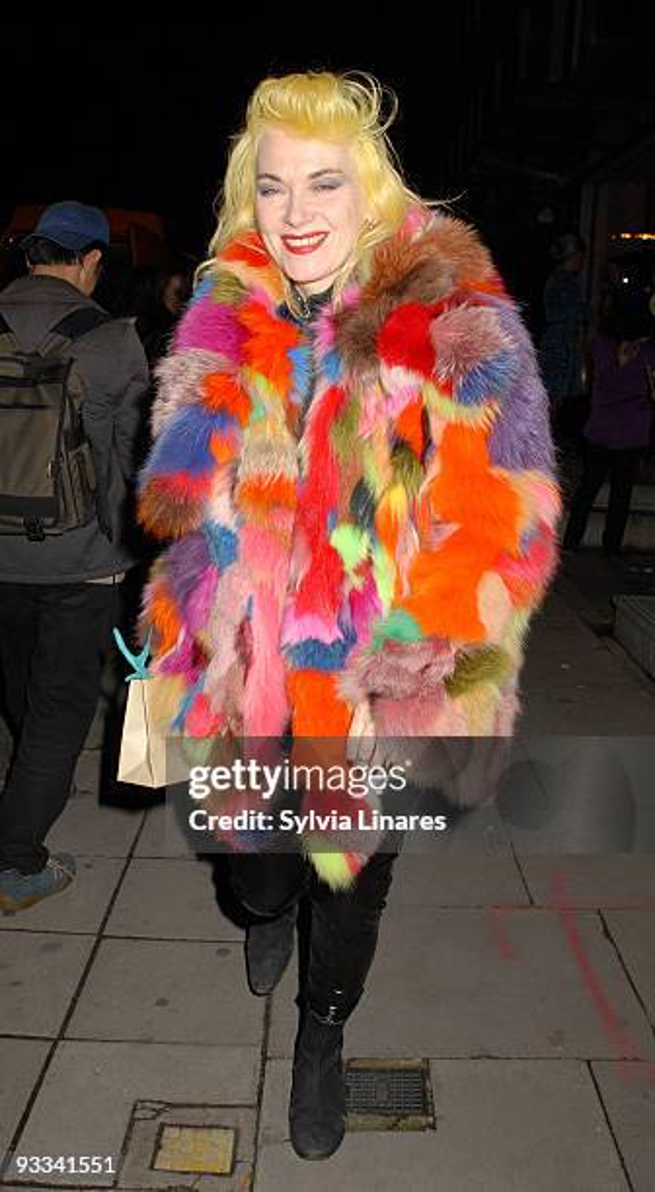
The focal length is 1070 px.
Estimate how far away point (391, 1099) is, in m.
2.44
